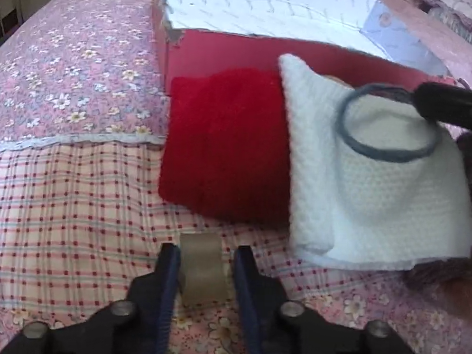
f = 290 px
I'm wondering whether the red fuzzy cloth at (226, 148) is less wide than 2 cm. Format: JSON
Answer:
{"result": false}
